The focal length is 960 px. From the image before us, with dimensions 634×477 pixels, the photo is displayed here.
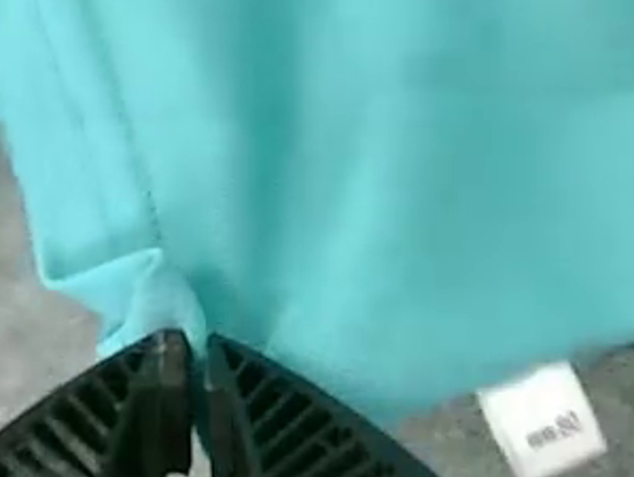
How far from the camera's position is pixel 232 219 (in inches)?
6.07

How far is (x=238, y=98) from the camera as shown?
6.03 inches

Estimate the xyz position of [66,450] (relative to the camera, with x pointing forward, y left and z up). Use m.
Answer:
(0.103, 0.027, -0.023)

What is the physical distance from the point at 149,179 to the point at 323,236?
3.0cm

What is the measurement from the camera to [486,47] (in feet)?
0.514

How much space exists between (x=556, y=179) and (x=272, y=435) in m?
0.073

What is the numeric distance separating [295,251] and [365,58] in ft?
0.109

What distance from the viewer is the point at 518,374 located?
6.60 inches

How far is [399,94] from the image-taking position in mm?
156

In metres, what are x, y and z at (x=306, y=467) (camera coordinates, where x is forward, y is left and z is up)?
(0.102, 0.001, -0.024)

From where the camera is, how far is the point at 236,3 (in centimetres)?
15.2

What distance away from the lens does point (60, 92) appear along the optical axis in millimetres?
149

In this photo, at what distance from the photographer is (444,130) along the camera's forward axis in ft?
0.515

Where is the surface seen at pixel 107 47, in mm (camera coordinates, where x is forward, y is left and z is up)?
(149, 33, 30)

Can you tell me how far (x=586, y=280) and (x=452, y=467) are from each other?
4.2 cm

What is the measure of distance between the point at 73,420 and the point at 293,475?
0.027 metres

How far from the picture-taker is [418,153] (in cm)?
15.7
